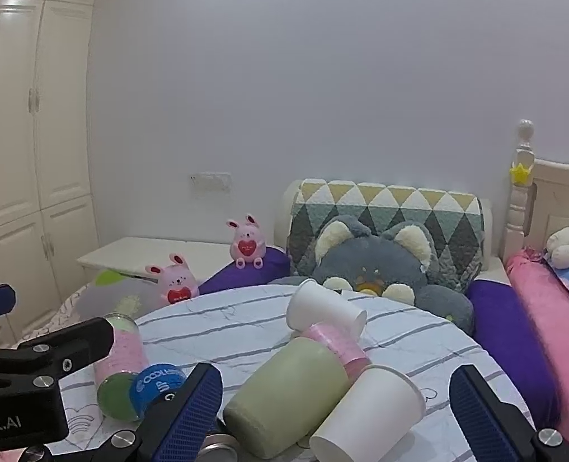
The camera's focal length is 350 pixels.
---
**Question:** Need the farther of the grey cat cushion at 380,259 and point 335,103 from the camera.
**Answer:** Point 335,103

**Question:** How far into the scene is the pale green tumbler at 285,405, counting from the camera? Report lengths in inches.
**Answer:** 10.1 in

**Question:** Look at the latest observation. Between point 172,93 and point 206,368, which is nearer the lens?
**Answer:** Point 206,368

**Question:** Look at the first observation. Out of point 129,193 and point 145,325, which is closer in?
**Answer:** Point 145,325

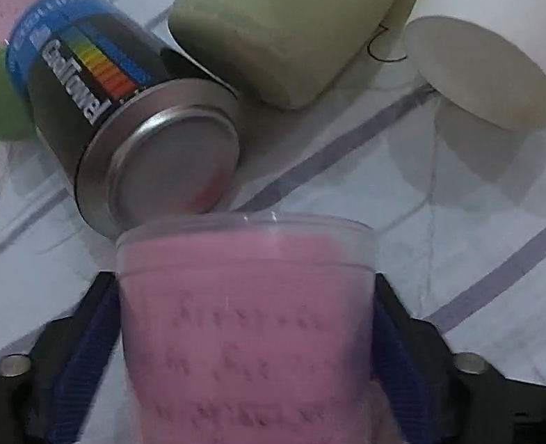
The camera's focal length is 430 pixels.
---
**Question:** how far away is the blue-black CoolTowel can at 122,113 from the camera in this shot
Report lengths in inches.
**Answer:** 4.3 in

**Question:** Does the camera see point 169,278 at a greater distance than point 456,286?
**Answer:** No

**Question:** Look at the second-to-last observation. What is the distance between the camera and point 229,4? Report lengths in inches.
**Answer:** 51.0 in

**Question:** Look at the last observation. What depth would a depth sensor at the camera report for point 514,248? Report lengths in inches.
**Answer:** 4.3 in

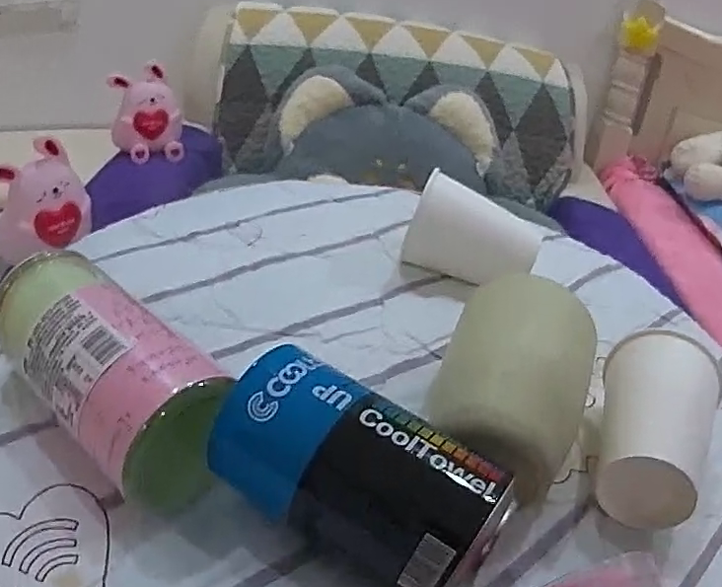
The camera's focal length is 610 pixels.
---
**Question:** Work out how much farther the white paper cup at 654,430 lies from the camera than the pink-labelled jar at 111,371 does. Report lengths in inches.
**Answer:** 1.4 in

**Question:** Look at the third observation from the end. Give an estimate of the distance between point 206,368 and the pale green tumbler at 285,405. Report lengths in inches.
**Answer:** 7.0 in

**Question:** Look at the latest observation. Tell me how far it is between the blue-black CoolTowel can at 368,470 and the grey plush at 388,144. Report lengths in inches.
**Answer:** 32.4 in

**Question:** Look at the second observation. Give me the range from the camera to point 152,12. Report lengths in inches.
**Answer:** 8.3 in

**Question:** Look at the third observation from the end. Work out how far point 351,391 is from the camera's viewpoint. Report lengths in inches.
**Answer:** 10.4 in

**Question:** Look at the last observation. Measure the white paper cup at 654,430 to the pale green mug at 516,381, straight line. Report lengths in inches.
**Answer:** 2.9 in

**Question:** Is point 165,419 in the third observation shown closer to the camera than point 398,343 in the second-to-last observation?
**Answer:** No

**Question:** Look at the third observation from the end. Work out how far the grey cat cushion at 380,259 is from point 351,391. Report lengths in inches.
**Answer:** 29.1 in

